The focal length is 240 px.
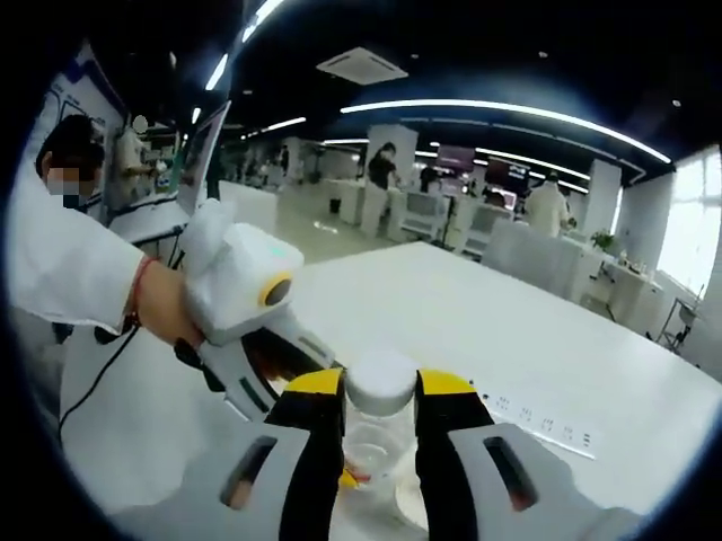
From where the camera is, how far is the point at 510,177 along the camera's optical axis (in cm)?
261.5

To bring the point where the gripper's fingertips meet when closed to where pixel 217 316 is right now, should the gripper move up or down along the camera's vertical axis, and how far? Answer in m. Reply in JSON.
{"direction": "up", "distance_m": 0.025}

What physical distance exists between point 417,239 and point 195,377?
2.947 meters

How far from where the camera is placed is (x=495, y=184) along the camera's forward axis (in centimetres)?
270.7

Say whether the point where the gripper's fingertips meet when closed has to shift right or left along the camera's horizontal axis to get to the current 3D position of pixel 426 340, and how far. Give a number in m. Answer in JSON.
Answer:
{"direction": "right", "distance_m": 0.081}

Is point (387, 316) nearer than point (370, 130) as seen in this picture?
Yes

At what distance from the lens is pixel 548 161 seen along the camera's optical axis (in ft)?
12.013

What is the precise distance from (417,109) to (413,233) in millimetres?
3051

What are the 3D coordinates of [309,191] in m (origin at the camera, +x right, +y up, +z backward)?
(-1.405, 1.568, -4.906)

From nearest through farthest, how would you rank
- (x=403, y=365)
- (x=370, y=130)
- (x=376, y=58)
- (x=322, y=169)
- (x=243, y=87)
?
(x=403, y=365) < (x=376, y=58) < (x=243, y=87) < (x=370, y=130) < (x=322, y=169)

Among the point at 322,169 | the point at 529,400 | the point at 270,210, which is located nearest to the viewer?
the point at 529,400

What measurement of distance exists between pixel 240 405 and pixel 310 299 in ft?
1.205

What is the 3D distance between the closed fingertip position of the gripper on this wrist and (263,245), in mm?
102

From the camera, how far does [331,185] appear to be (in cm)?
484.0

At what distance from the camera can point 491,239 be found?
37.57 inches

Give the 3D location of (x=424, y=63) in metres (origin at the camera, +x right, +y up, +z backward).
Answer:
(0.656, 2.601, -2.249)

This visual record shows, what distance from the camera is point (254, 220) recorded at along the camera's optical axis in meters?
1.707

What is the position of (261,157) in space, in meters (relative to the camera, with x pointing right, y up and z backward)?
(-2.409, 2.256, -4.321)

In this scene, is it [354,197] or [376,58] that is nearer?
[376,58]

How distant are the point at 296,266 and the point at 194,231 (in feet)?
0.221

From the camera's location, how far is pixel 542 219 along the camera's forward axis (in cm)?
199.5

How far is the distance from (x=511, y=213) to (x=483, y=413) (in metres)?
2.273

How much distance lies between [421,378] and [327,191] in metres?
5.154

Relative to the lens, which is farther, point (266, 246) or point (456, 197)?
point (456, 197)

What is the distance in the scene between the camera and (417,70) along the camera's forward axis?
2.465 m

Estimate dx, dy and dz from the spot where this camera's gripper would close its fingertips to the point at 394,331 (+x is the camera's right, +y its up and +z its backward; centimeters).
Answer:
(2.4, -6.8, -28.5)

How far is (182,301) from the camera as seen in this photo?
0.129 m
